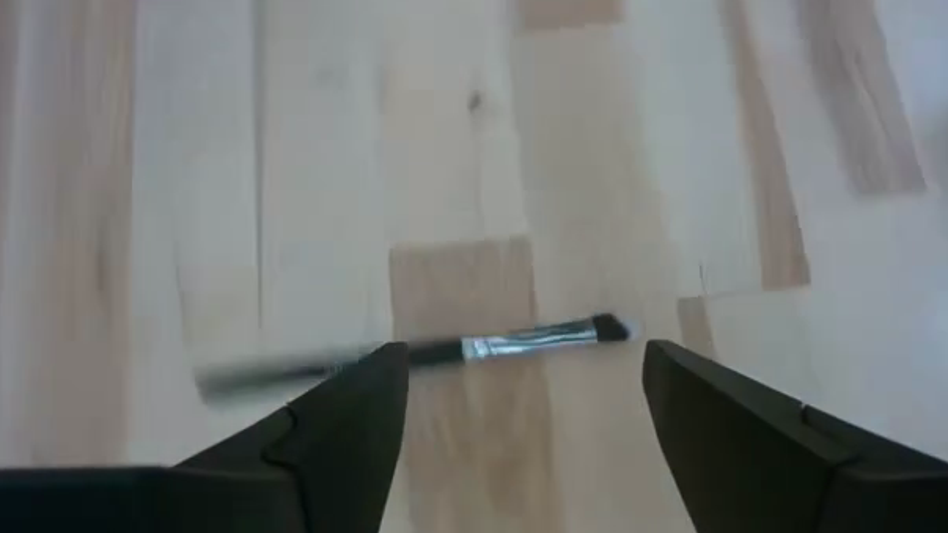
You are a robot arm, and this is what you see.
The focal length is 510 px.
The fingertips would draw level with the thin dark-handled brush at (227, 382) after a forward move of 4 centimetres.
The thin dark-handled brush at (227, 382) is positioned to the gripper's left.
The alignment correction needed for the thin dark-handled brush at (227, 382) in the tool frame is 9 centimetres to the left and 3 centimetres down.
